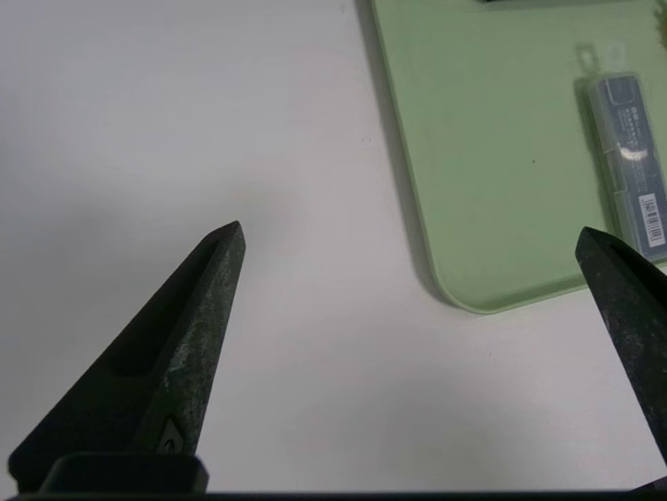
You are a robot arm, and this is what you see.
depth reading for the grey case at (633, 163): 27.2 cm
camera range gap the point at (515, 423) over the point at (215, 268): 16.9 cm
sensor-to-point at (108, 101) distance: 25.2 cm
